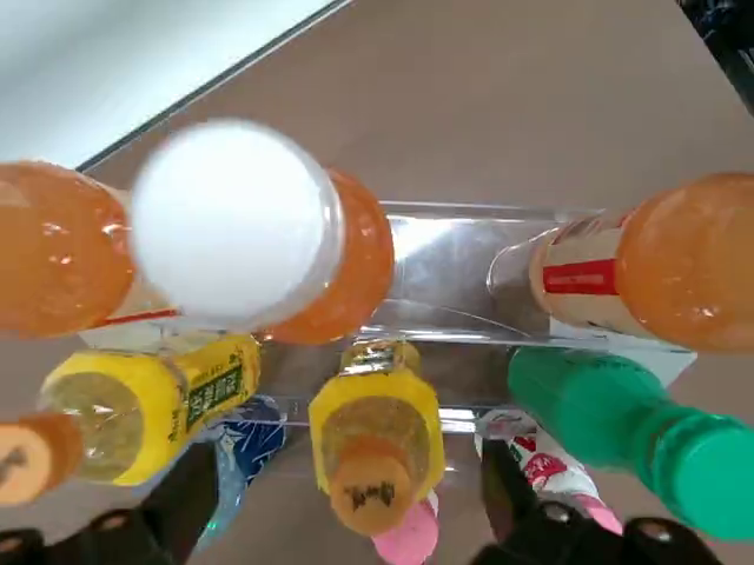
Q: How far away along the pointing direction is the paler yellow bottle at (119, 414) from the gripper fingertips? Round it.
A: 0.03 m or so.
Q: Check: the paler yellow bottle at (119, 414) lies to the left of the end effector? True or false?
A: true
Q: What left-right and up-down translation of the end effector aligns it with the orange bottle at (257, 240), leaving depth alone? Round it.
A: Jog 0.01 m left and 0.07 m up.
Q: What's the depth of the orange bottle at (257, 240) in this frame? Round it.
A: Roughly 0.08 m from the viewpoint.
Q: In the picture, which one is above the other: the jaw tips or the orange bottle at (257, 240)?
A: In the picture, the orange bottle at (257, 240) is above the jaw tips.
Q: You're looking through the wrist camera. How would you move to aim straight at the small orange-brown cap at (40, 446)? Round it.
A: Needs 0.11 m left and 0.00 m down to point at the small orange-brown cap at (40, 446).
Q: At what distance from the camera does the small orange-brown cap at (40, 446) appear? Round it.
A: About 0.16 m from the camera.
